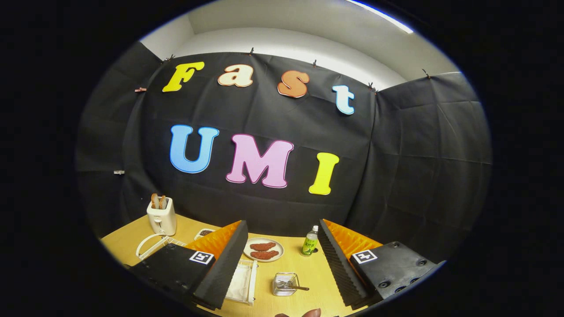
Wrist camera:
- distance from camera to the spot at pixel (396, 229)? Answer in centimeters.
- I'd estimate 60.2 centimetres.
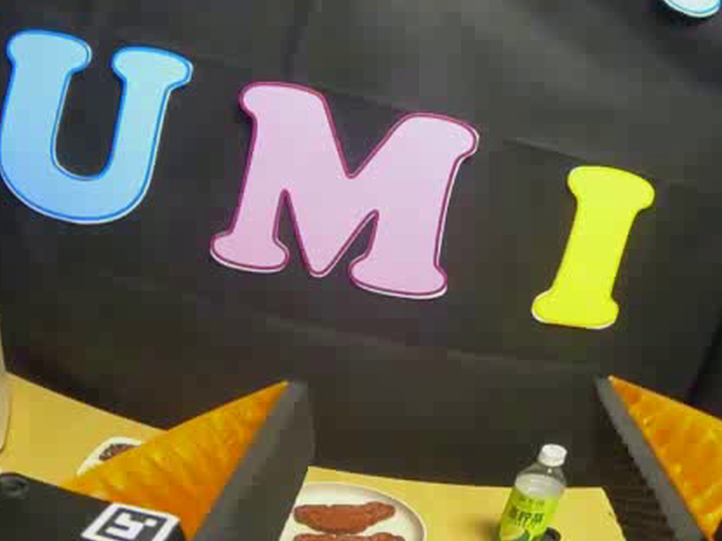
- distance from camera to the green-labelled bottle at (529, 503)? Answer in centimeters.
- I'd estimate 58.2 centimetres.
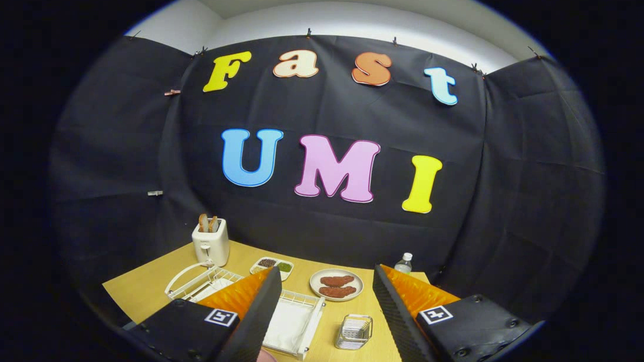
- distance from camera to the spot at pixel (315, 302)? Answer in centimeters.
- I'd estimate 48.8 centimetres.
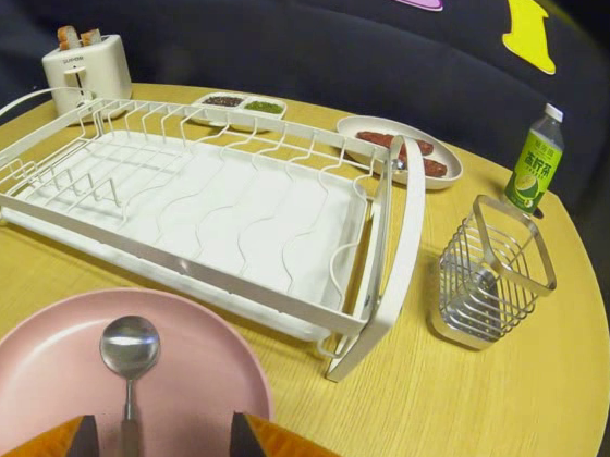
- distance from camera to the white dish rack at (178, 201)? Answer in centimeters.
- I'd estimate 35.3 centimetres.
